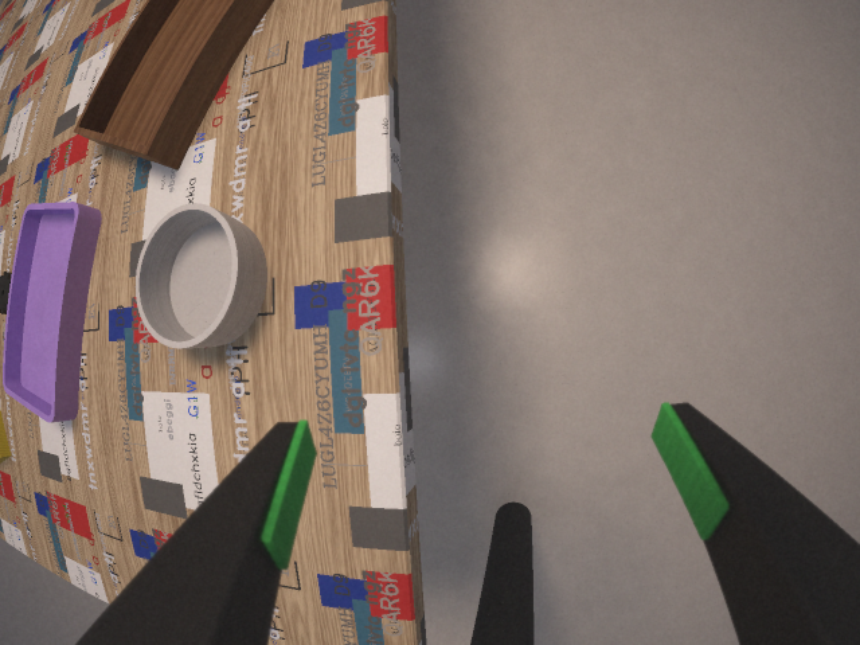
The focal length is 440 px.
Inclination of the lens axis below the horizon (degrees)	78
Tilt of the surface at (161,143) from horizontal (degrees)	89
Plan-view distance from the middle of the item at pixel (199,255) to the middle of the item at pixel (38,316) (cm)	23
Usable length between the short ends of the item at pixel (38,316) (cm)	19
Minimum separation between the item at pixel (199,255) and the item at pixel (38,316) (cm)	12
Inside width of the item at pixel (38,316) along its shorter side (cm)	12
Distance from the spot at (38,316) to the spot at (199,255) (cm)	25
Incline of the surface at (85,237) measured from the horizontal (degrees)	90
